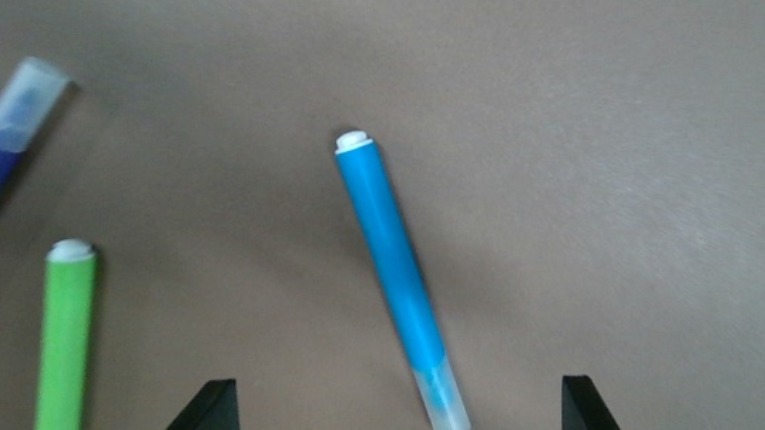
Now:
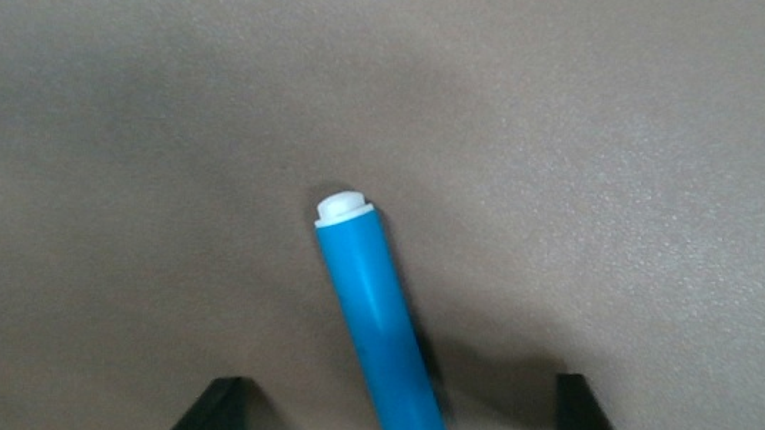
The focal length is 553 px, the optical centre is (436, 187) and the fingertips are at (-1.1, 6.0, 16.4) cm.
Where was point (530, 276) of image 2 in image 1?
[477, 186]
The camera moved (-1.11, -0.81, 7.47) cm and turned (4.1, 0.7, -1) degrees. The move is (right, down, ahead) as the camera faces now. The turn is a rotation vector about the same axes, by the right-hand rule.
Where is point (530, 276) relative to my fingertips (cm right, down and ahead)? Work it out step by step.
In image 1: (477, 186)
Lens distortion: small
Without the rotation = (477, 186) rotated by (-4.1, -0.7, 1) degrees = (470, 226)
Disparity in x = 470 - 530 = -60 px
Pixels from centre = 470 - 436 = 34 px
Depth = (focal length * move right - pixels from centre * move ahead) / disparity = (553 * (-1.11) - 34 * 7.47) / (-60) = (-613.83 - 253.98) / (-60) = -867.81 / (-60) = 14.5 cm
Right of the camera = (x - centre x) * depth / focal length = (530 - 436) * 14.5 / 553 = 2.5 cm
Down from the camera = (y - centre y) * depth / focal length = (276 - 187) * 14.5 / 553 = 2.3 cm
Offset = (right, down, depth) - fingertips = (2.5, 2.3, 14.5) - (-1.1, 6.0, 16.4) = (3.6, -3.7, -1.9) cm
Between the fingers? no
